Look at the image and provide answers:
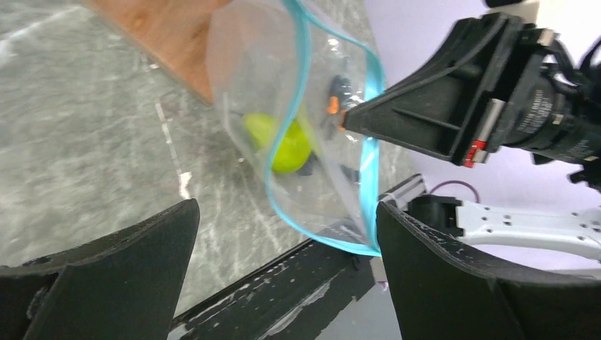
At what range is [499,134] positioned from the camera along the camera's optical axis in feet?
0.669

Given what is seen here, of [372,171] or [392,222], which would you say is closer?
[392,222]

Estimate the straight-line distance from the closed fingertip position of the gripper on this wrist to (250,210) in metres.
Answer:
0.241

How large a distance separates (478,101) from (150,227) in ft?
0.689

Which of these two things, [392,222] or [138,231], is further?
[392,222]

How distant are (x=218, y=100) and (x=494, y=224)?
0.422 m

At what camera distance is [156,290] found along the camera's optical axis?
0.105 m

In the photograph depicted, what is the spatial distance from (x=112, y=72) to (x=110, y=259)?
0.924 ft

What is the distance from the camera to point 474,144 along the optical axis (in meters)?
0.206

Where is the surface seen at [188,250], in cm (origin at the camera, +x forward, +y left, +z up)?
(13.5, 4.9, -3.5)

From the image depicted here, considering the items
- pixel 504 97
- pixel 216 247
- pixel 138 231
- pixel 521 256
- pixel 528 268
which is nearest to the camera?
pixel 528 268

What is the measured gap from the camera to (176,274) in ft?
0.398

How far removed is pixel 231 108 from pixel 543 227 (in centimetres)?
45.5

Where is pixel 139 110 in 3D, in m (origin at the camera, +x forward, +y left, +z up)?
(0.308, 0.163, 0.062)

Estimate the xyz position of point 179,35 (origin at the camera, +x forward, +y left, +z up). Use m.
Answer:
(0.345, 0.136, 0.156)

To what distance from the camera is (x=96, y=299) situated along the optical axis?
0.074 meters

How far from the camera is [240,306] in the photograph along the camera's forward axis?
1.125ft

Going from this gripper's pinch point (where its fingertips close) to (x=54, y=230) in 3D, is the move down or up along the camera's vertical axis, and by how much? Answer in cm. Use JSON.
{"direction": "down", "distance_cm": 2.9}

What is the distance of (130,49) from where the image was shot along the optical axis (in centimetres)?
31.4

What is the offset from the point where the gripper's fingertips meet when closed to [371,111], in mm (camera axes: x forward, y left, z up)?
(67, -57, 60)

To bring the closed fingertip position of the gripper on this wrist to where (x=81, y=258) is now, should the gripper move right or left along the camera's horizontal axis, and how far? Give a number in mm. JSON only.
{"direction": "left", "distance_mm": 49}

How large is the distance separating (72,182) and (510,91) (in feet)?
1.117

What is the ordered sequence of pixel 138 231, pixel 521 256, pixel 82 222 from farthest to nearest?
pixel 521 256
pixel 82 222
pixel 138 231

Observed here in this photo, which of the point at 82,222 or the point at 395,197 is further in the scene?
the point at 395,197

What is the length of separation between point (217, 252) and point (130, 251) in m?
0.262

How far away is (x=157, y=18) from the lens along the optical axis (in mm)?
330

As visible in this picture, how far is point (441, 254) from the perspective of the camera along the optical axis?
83 millimetres
